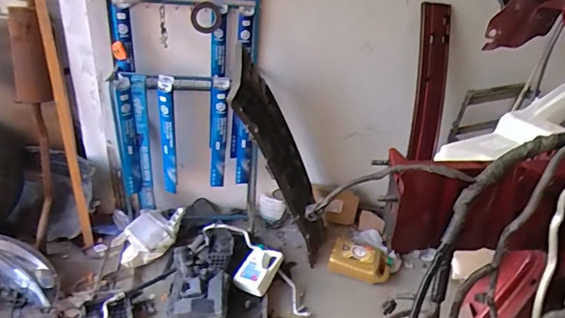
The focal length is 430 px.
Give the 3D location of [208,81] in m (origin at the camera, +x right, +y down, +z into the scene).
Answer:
(-0.299, -0.312, 1.710)

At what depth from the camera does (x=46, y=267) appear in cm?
172.9

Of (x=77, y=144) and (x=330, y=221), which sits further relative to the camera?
(x=330, y=221)

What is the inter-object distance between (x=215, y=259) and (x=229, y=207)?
397 millimetres

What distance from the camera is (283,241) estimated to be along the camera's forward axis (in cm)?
213.9

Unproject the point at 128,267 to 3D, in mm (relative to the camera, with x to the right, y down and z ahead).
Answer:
(-667, 471, 1841)

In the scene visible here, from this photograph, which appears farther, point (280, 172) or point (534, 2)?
point (280, 172)

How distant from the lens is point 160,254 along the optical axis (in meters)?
1.899

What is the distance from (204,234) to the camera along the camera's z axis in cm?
200.7

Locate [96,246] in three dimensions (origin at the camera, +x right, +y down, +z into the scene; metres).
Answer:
(-0.855, 0.400, 1.954)

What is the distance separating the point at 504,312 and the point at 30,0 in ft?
5.533

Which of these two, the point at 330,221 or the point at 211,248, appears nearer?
the point at 211,248

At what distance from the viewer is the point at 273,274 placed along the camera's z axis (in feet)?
6.053

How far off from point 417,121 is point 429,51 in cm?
31.5

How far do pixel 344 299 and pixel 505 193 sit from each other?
144.4 centimetres

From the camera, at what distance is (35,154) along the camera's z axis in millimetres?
1935

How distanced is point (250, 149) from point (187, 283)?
62.2 cm

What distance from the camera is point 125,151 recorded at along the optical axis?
170.6 cm

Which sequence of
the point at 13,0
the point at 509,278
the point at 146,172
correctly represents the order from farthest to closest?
the point at 146,172, the point at 13,0, the point at 509,278

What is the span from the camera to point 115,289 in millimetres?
1799

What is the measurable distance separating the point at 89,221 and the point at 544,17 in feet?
6.154

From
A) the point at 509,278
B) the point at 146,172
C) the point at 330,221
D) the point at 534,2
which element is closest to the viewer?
the point at 509,278

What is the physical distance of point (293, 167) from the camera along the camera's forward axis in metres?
1.774
